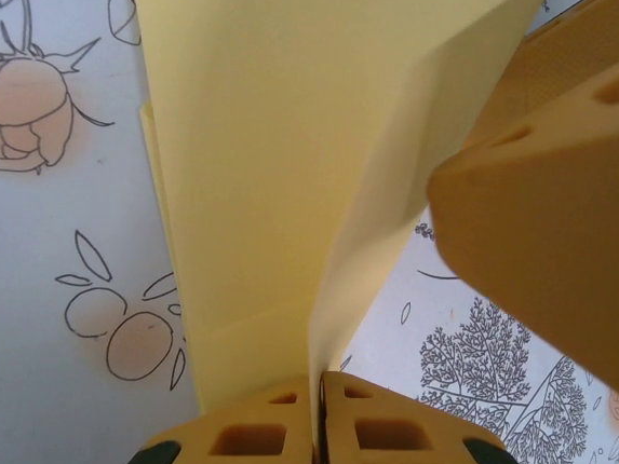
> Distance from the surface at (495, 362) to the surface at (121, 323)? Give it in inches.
4.1 inches
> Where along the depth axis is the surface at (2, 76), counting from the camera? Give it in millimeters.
68 millimeters
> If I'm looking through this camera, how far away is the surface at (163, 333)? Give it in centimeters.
8.1 centimeters
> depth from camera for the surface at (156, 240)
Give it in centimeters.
8.0 centimeters
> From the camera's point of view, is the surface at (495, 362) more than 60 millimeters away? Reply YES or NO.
YES
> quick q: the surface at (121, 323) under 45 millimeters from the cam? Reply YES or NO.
NO
